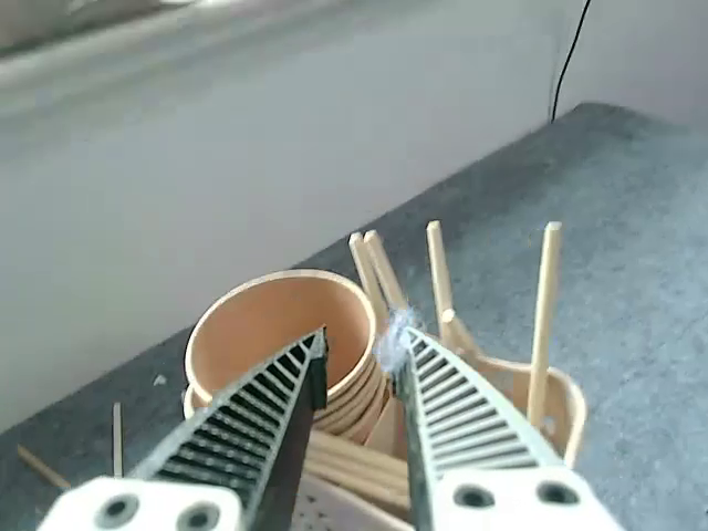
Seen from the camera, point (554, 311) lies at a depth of 0.408 m.
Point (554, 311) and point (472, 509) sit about 0.367 m from each other.
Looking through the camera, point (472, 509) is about 0.072 m away.
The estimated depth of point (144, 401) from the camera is 0.421 m.
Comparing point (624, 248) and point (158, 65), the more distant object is point (624, 248).
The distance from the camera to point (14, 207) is 0.356 m.
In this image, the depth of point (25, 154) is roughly 0.346 m.
